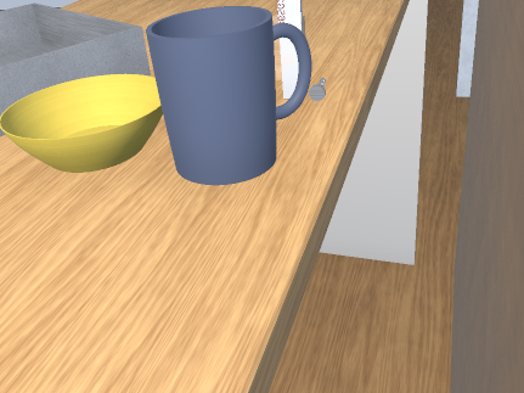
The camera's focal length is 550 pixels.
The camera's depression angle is 31 degrees.
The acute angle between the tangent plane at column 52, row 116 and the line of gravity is 35 degrees.
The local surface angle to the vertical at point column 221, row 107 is 2 degrees.
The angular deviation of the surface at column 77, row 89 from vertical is 26 degrees.
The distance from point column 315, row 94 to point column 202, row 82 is 17.5 cm.
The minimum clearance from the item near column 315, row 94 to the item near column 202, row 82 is 6.7 cm.
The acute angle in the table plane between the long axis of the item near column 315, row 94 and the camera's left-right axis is 75 degrees.
